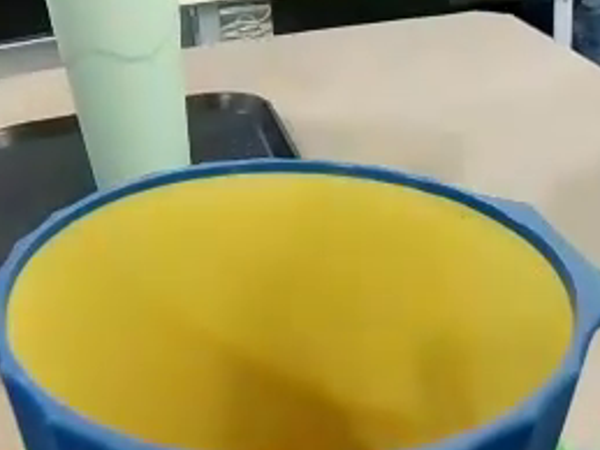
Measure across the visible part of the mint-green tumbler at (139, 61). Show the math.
Real span ≈ 7.2 cm
Edge pixels: (70, 81), (179, 51)
Span in the image = √((179 − 70)² + (81 − 51)²) = 113 px
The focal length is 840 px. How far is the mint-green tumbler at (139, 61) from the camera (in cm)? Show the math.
Distance from the camera = focal length × real span / span in the image = 840 × 7.2 / 113 = 53.5 cm
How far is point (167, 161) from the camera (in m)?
0.548
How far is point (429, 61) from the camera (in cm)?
79.6
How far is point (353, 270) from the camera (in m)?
0.133
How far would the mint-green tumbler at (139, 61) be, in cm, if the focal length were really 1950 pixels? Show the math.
Distance from the camera = focal length × real span / span in the image = 1950 × 7.2 / 113 = 124.2 cm
